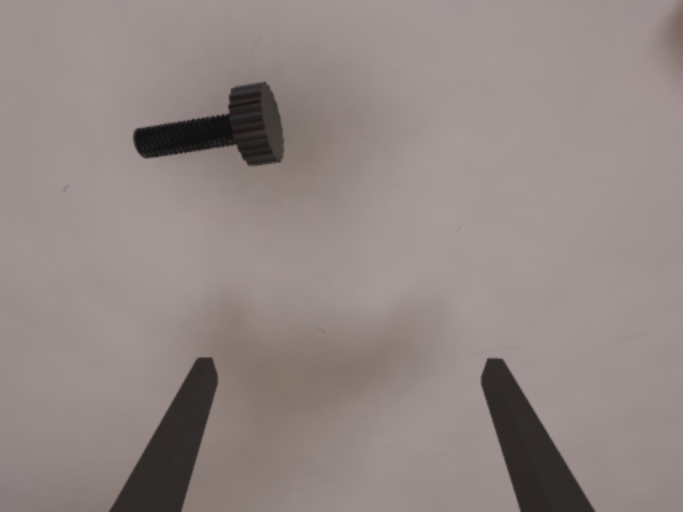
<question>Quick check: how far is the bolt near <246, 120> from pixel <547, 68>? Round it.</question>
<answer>about 4 in</answer>
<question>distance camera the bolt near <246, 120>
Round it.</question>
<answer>about 4 in</answer>
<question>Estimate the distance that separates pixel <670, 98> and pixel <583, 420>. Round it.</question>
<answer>about 8 in</answer>
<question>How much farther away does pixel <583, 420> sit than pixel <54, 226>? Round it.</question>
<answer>about 3 in</answer>
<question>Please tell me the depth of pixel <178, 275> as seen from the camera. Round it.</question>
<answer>about 7 in</answer>
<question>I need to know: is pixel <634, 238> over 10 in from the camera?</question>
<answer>no</answer>
